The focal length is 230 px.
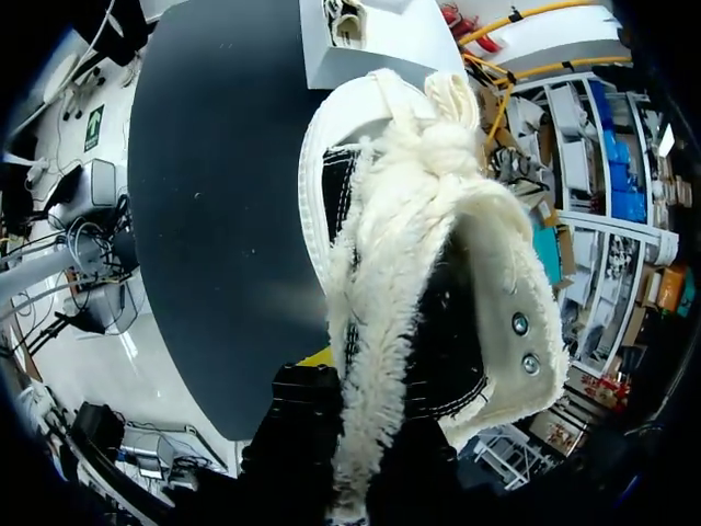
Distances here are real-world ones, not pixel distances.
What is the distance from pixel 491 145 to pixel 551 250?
978mm

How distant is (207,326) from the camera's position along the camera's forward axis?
1.195ft

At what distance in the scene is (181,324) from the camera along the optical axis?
342mm

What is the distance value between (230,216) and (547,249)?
5.387 feet

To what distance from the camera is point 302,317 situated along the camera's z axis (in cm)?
43.5

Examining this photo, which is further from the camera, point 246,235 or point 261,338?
point 261,338

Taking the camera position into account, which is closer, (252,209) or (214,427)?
(252,209)

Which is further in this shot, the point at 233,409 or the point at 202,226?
the point at 233,409

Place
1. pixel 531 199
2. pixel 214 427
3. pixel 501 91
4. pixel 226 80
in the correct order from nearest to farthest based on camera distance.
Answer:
pixel 226 80 → pixel 214 427 → pixel 531 199 → pixel 501 91

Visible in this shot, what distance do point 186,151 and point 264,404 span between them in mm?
555

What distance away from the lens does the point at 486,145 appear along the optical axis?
1451 millimetres

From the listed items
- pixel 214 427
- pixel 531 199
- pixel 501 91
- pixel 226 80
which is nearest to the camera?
pixel 226 80

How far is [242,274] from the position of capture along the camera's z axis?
14.84 inches

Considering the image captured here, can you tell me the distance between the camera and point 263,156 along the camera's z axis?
35.1cm

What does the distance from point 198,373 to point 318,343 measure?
27.8 centimetres

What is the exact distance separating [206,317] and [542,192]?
1.860 meters

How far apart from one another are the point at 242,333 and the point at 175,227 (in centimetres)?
23.4

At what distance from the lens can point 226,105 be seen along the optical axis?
0.301 metres

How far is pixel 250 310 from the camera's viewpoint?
393mm

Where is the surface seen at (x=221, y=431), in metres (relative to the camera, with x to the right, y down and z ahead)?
(-0.341, 0.445, 0.407)

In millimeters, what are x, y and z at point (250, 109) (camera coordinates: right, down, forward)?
(-183, -272, 320)

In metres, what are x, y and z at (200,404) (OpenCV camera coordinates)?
(-0.357, 0.340, 0.377)

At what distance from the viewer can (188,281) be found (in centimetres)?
33.8
